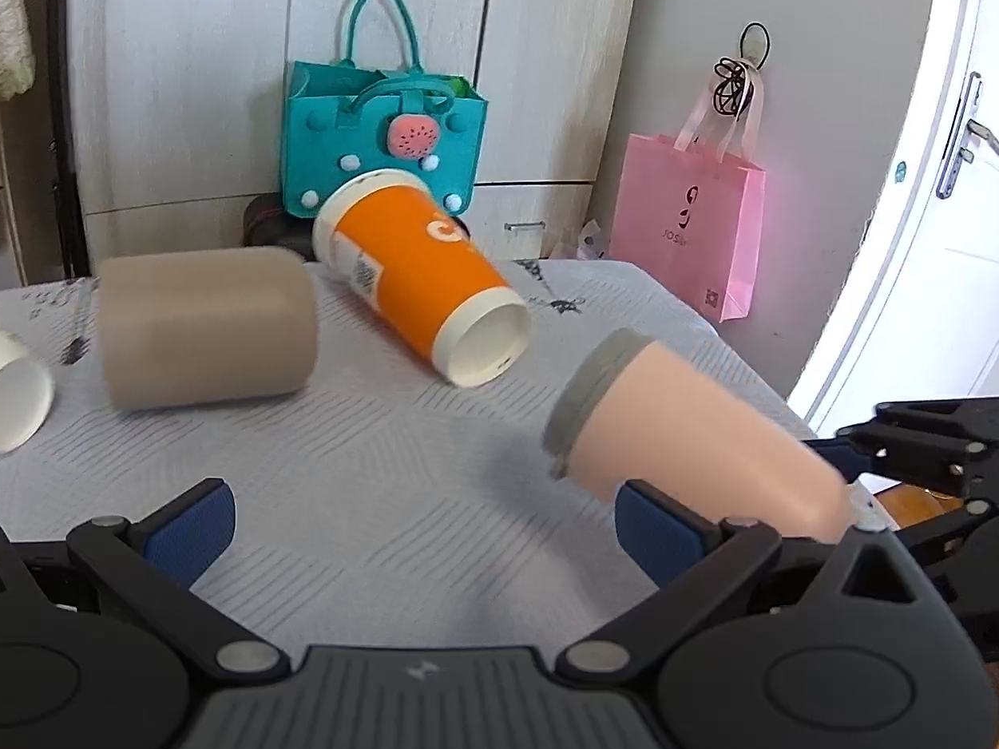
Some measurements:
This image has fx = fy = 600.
Measuring horizontal pixel position from the image's left edge, is the orange cup seen at (382, 232) farther from that edge than the tan cup seen at (227, 322)?
=> Yes.
Should I advise someone starting from the tan cup seen at (227, 322) to search to the right in the image for the orange cup seen at (382, 232)?
=> Yes.
If the image were rotated a full 360 degrees, which side would the pink paper bag seen at (688, 207) be on, right or left?
=> Right.
